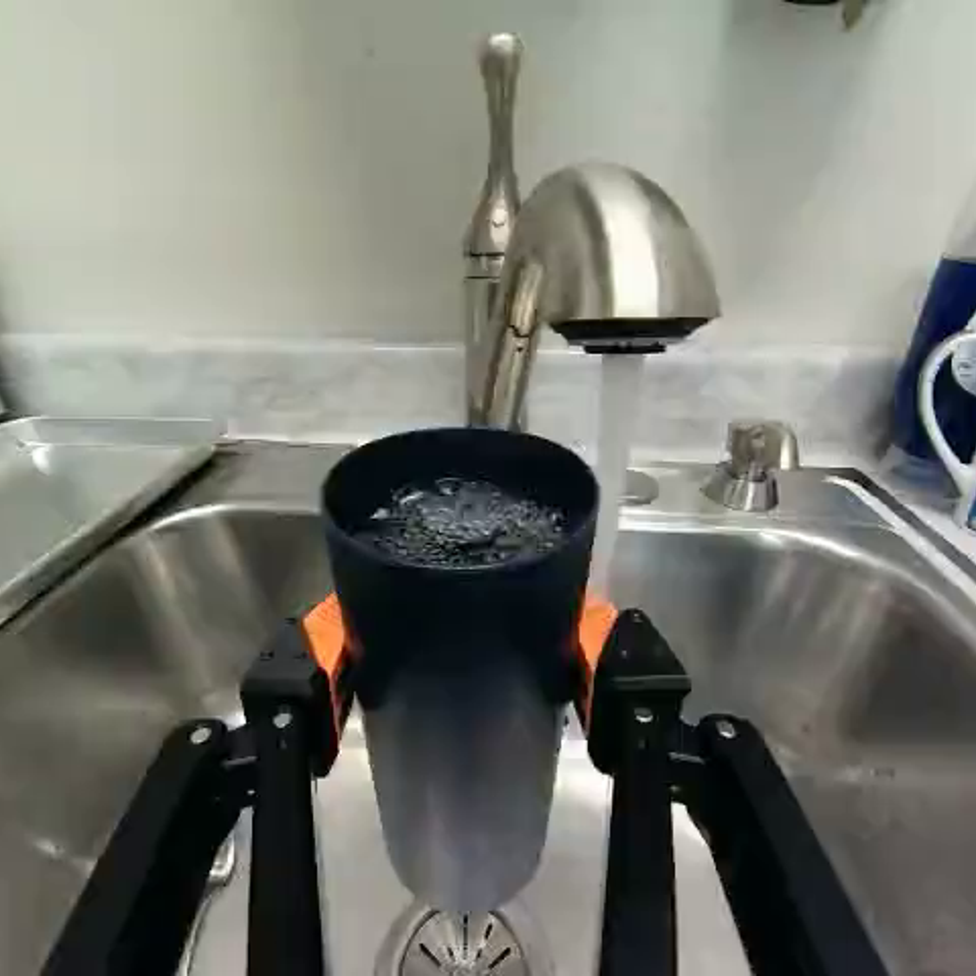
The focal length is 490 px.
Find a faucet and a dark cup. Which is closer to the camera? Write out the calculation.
Faucet: at (598, 259), depth ≈ 14.1 cm
Dark cup: at (464, 651), depth ≈ 10.1 cm
Comparison: 10.1 < 14.1
Closer to the camera: dark cup
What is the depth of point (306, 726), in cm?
12.3
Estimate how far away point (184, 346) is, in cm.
46.5
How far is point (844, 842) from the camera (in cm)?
32.1
